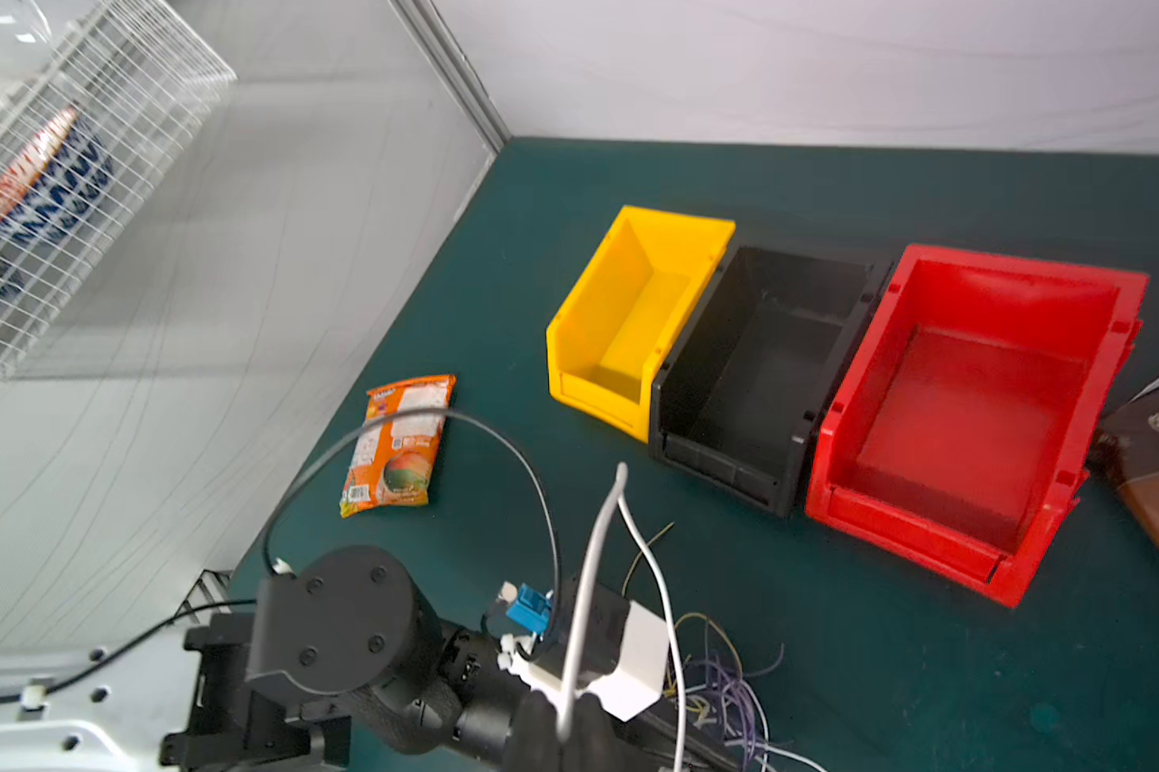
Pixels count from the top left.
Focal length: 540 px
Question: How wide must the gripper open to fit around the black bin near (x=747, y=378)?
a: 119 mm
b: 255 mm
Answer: a: 119 mm

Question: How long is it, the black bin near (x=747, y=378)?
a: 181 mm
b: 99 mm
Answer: a: 181 mm

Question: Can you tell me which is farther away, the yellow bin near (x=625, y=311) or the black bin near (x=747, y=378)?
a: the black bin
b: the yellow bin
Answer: b: the yellow bin

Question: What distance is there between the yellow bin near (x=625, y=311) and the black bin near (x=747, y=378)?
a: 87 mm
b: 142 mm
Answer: b: 142 mm

